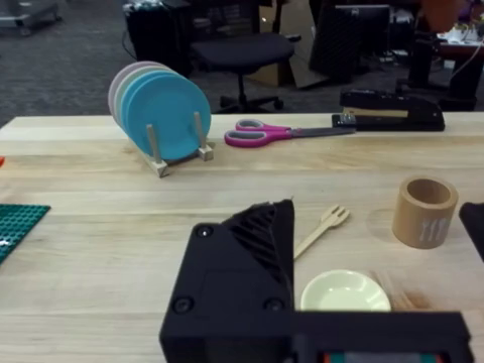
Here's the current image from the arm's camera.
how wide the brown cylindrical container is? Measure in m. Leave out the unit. 0.055
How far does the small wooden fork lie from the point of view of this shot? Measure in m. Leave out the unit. 0.415
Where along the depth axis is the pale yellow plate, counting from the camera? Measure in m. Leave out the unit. 0.346
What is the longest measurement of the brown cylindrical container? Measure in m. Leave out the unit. 0.077
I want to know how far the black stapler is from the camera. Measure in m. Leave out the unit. 0.591
